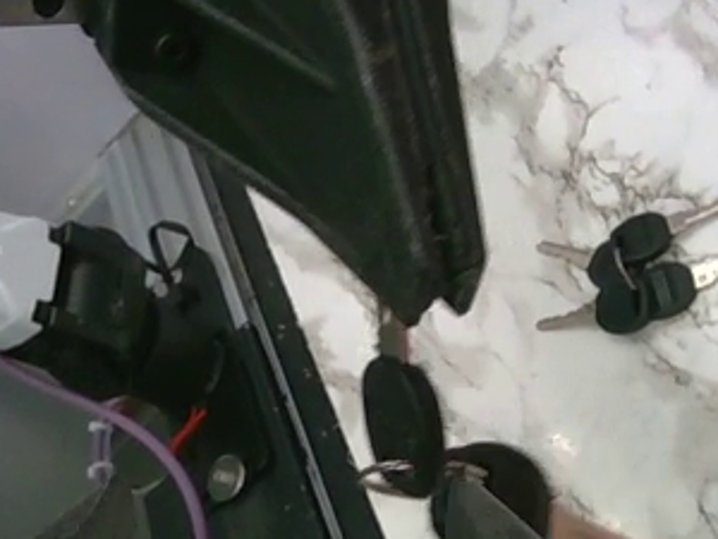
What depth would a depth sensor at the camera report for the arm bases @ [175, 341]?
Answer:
23.0 in
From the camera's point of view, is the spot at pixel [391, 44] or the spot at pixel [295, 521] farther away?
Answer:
the spot at pixel [295, 521]
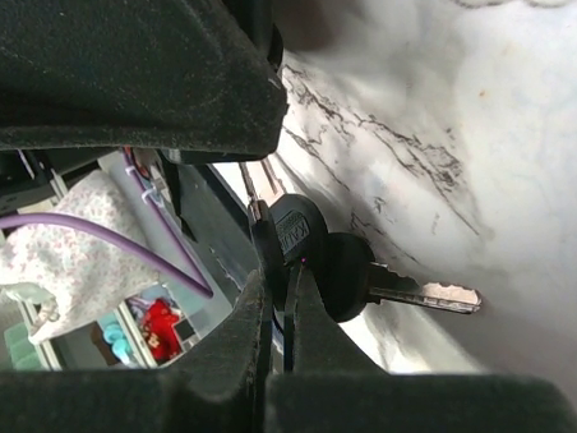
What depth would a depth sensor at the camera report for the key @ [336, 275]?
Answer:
5.7 in
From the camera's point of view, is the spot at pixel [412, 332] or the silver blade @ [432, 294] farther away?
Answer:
the spot at pixel [412, 332]
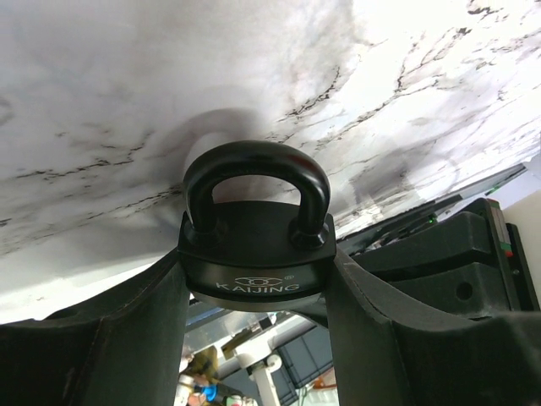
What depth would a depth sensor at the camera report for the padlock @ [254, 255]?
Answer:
4.3 in
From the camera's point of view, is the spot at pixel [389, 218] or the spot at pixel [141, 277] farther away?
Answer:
the spot at pixel [389, 218]
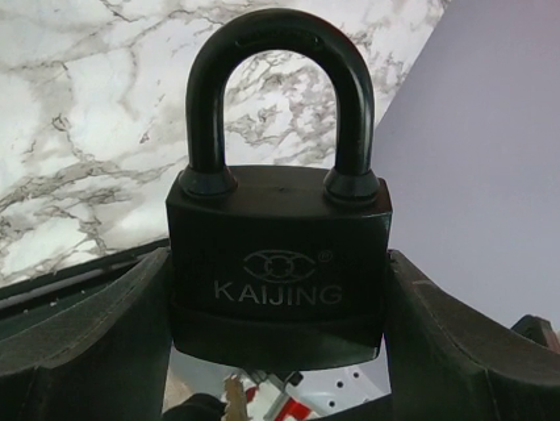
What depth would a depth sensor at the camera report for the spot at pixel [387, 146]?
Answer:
29.0 in
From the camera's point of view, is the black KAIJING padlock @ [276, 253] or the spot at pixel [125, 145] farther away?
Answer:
the spot at pixel [125, 145]
